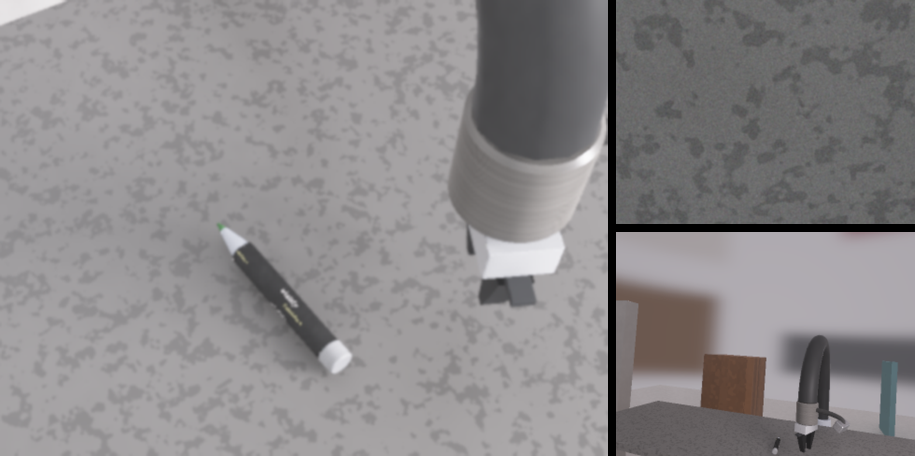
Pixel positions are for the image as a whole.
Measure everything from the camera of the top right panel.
> How far into the scene is pixel [692, 204], counting from the camera (cm)? Roughly is fine. Write numbers in words.
Seventeen centimetres.
> Please report the distance between the lens and pixel [875, 175]. Give it in cm. Roughly is fine. Write numbers in words.
Seventeen centimetres.
> How far away does pixel [652, 179] sit from the point where this was shot (cm)? Roughly is fine. Write numbers in words.
Sixteen centimetres.
> Please give distance of pixel [652, 179] from pixel [692, 204]. Give it in cm. Roughly is fine. Write numbers in words.
Two centimetres.
> If I'm looking through this camera, how far away is pixel [652, 16] (cm)? Roughly is fine. Write numbers in words.
Thirteen centimetres.
> Depth of pixel [718, 35] from the viewer (cm)? Roughly is fine. Write numbers in words.
Thirteen centimetres.
> distance camera pixel [785, 32]
Give it in cm. Roughly is fine. Write numbers in words.
Fourteen centimetres.
> What is the true 3D distance from pixel [751, 201] to pixel [718, 35] (cm)? Roughly is fine. Write numbers in words.
Eight centimetres.
